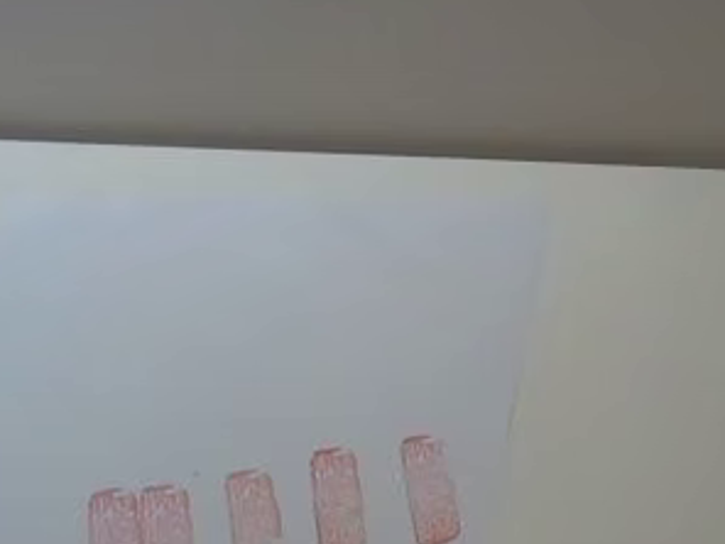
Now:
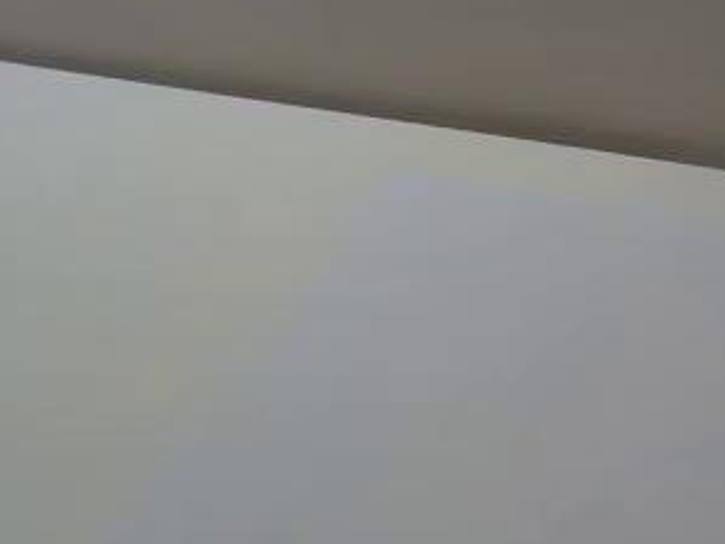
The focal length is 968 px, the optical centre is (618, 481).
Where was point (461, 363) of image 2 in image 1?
[68, 334]
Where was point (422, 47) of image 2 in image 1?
[28, 81]
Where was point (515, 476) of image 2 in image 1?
[111, 411]
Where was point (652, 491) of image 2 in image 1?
[227, 405]
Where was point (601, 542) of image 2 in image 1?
[181, 448]
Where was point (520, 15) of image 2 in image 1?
[106, 45]
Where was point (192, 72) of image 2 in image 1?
out of view
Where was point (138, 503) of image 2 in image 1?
out of view
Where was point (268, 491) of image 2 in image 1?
out of view
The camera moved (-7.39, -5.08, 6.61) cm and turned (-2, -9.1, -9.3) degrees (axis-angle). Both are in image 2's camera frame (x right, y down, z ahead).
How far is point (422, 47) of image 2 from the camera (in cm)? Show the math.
Same point in image 1: (28, 81)
Lens distortion: too large to triangulate
Depth ~ 33.7 cm
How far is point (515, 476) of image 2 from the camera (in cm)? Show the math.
Same point in image 1: (111, 411)
Lens distortion: small
Without the rotation = (111, 411) rotated by (2, 9.1, 9.3) degrees = (310, 318)
Shift in x = 310 - 515 = -205 px
Pixels from centre = 310 - 618 = -308 px
Depth = (focal length * move right - pixels from centre * move ahead) / shift = (968 * (-7.39) - (-308) * 6.61) / (-205) = (-7153.52 - (-2035.88)) / (-205) = -5117.64 / (-205) = 25.0 cm
